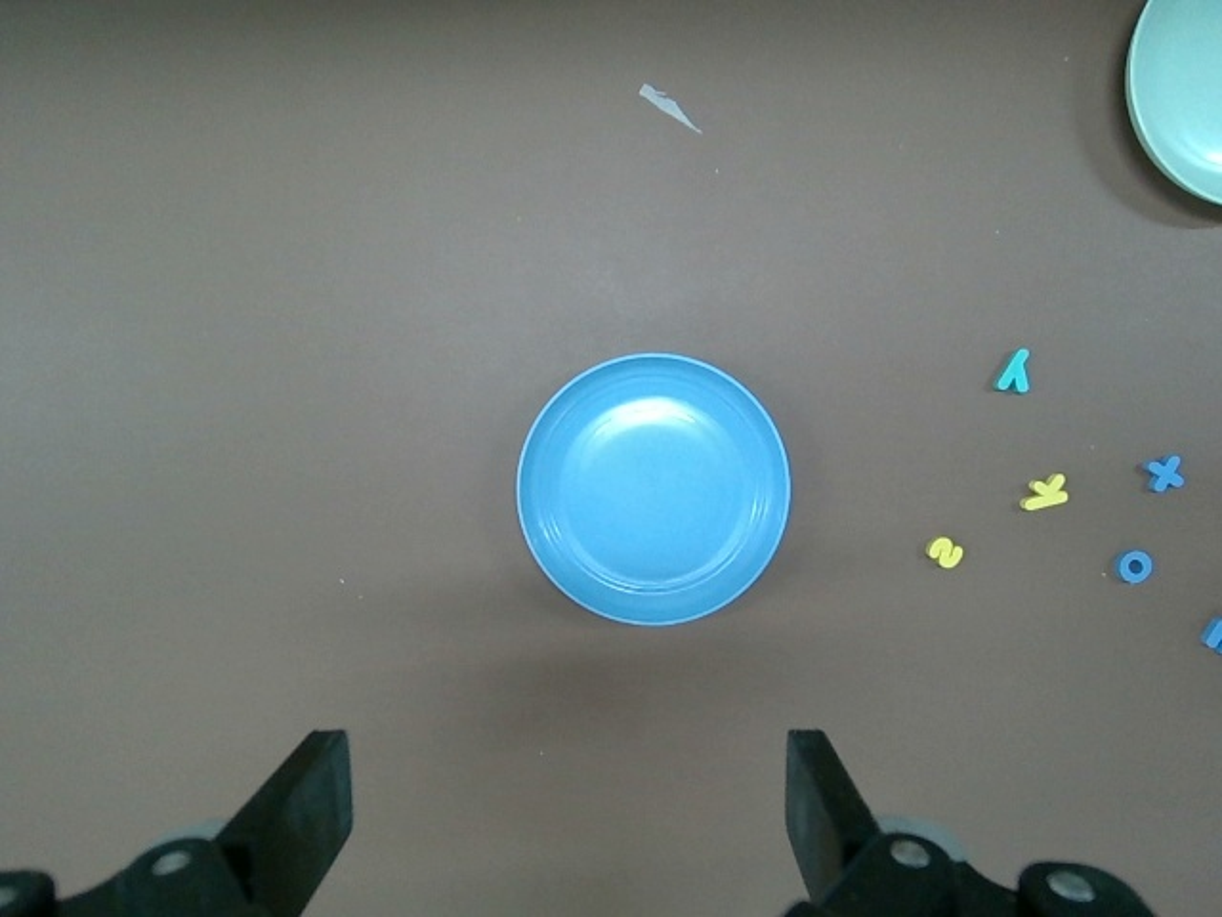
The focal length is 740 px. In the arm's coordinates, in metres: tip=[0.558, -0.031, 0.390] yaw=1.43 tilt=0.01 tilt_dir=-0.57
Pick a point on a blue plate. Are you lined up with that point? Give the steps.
Blue plate: pixel (653, 490)
Spot straight below the gripper: (606, 499)
Gap right in the image ≈ 0.035 m
Gap up in the image ≈ 0.007 m
Image right, in the arm's axes = (cos(yaw), sin(yaw)) = (cos(1.43), sin(1.43)) = (0.140, 0.990)
Image up, in the arm's axes = (-sin(yaw), cos(yaw)) = (-0.990, 0.140)
Move = gap right × image right + gap up × image up = 0.035 × (0.140, 0.990) + 0.007 × (-0.990, 0.140) = (-0.002, 0.036) m
Goal = tip + move = (0.558, -0.031) + (-0.002, 0.036) = (0.556, 0.005) m
Length of the move = √((-0.002)² + 0.036²) = 0.036 m
Lined up (within 0.02 m)? 0.036 ≥ 0.02, so no
